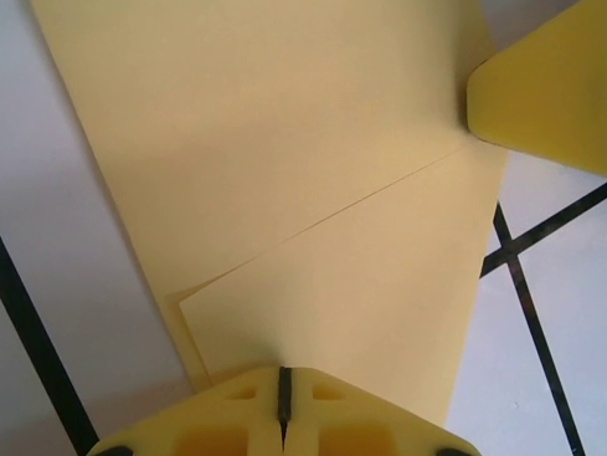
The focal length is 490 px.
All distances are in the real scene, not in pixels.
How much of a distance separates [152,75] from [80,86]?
13 millimetres

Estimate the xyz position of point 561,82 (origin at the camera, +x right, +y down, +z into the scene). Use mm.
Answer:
(46, -26, 89)

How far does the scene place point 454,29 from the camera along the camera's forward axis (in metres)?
0.115

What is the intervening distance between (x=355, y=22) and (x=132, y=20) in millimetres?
46

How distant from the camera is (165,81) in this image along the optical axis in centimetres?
8.7

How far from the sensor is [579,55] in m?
0.085

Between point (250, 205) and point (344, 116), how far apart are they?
28 millimetres

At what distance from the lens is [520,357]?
0.405 feet

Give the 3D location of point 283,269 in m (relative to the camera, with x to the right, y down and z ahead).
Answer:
(-0.004, 0.008, 0.097)

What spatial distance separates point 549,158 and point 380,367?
0.054 meters

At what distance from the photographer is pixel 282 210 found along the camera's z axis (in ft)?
0.317

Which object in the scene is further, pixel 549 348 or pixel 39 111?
pixel 549 348

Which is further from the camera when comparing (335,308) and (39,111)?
(335,308)

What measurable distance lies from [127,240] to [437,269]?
0.067 metres

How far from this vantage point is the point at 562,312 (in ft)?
0.426

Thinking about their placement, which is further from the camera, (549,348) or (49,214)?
(549,348)

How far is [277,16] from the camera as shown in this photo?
0.316 feet

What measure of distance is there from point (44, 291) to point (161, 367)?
0.079ft

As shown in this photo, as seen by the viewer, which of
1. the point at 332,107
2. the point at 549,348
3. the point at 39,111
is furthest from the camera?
the point at 549,348

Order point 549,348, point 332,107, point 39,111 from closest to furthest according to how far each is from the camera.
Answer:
point 39,111, point 332,107, point 549,348

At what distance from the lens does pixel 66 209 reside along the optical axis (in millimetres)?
81

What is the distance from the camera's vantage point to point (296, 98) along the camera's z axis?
9.8cm

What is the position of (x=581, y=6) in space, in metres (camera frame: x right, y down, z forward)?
(0.047, -0.037, 0.084)
